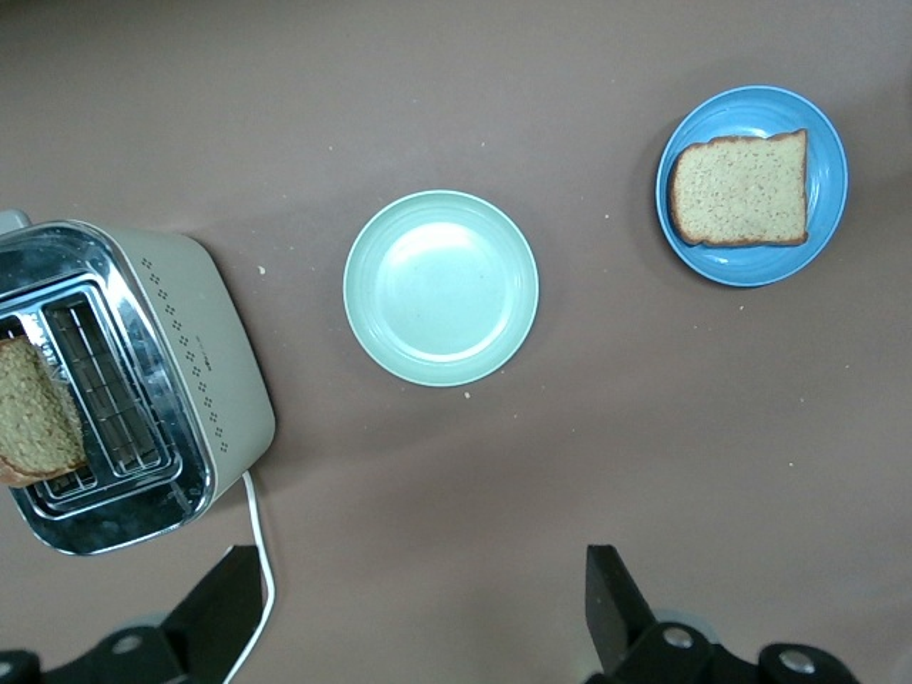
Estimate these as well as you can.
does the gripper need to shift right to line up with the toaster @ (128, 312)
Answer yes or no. no
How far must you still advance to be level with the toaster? Approx. 244 millimetres.
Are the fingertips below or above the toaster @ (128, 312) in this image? Below.
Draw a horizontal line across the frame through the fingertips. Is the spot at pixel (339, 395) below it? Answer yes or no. No.
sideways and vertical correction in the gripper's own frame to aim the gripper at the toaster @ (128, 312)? 233 millimetres to the left and 67 millimetres up.
